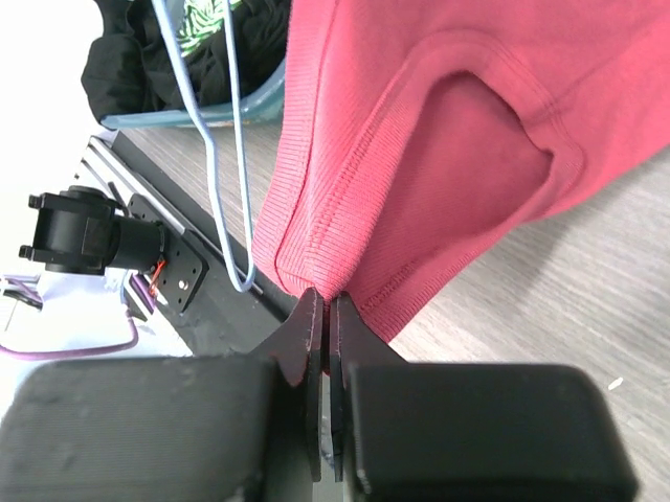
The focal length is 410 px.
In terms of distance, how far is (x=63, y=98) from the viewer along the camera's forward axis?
63.3cm

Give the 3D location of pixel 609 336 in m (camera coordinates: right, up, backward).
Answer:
(0.161, -0.051, -0.239)

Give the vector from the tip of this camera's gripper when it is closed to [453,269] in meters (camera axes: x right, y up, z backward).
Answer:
(0.052, 0.010, -0.021)

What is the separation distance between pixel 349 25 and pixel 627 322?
224mm

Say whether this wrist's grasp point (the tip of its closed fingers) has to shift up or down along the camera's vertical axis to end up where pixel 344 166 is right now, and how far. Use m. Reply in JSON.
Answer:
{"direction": "up", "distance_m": 0.046}

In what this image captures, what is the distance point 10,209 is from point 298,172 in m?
0.37

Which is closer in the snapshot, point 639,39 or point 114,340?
point 639,39

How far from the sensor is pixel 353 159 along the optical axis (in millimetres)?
137

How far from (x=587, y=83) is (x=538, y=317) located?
140 mm

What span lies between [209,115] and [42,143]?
469 millimetres

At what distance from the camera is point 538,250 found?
268 mm

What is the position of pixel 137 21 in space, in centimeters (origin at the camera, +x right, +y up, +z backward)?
(-24.7, 28.4, -50.3)

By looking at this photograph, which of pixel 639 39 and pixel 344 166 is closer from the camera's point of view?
pixel 344 166

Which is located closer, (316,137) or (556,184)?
(316,137)

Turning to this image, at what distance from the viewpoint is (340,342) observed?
94 millimetres

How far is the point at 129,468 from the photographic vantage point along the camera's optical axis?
0.03 meters

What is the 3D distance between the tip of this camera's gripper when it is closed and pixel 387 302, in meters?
0.02

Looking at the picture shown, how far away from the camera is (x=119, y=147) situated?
25.11 inches

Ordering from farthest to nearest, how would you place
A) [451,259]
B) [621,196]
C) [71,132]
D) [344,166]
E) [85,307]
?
1. [71,132]
2. [85,307]
3. [621,196]
4. [451,259]
5. [344,166]

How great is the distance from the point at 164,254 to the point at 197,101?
0.22m

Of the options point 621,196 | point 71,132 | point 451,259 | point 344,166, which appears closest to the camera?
point 344,166

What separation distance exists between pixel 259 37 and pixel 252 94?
2.01 inches

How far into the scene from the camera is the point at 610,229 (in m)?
0.25

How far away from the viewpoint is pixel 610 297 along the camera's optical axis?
0.24m

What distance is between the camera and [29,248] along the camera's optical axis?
1.217ft

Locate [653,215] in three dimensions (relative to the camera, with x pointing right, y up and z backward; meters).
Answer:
(0.184, 0.020, -0.235)

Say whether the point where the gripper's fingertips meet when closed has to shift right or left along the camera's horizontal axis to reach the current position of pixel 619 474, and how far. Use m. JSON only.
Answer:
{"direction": "right", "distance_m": 0.023}
